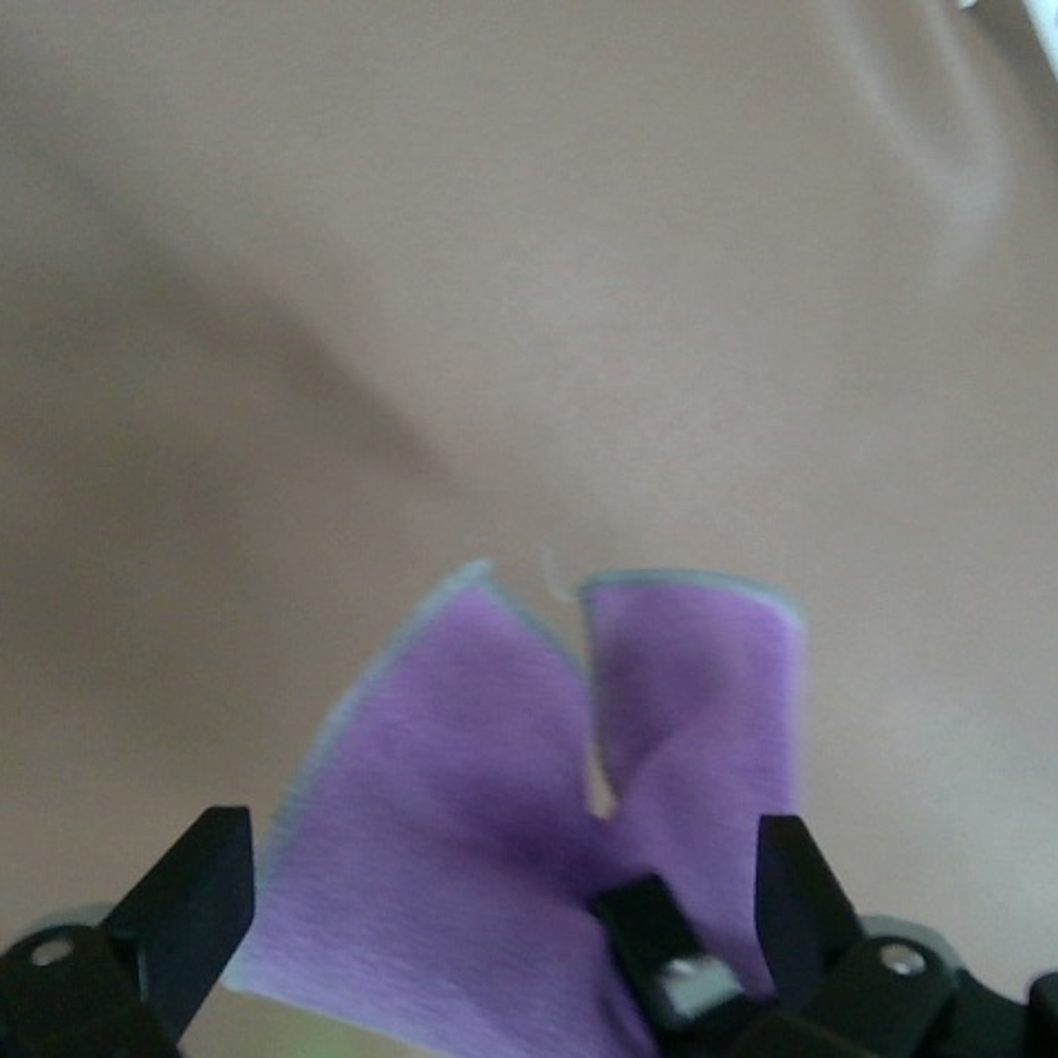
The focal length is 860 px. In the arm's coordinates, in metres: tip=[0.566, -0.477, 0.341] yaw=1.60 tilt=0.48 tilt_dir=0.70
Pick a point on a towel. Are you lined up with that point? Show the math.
Towel: pixel (488, 770)
Where the gripper would land: (427, 640)
Gap right in the picture ≈ 0.008 m
Gap up in the picture ≈ -0.024 m
Picture right, in the arm's axes = (cos(yaw), sin(yaw)) = (cos(1.60), sin(1.60)) = (-0.029, 1.000)
Picture up, in the arm's axes = (-sin(yaw), cos(yaw)) = (-1.000, -0.029)
Move = gap right * picture right + gap up * picture up = 0.008 * (-0.029, 1.000) + (-0.024) * (-1.000, -0.029) = (0.024, 0.009) m
Goal = tip + move = (0.566, -0.477) + (0.024, 0.009) = (0.590, -0.468) m
Distance to move = sqrt(0.024^2 + 0.009^2) = 0.026 m
Lined up (within 0.02 m)? 0.026 >= 0.02, so no
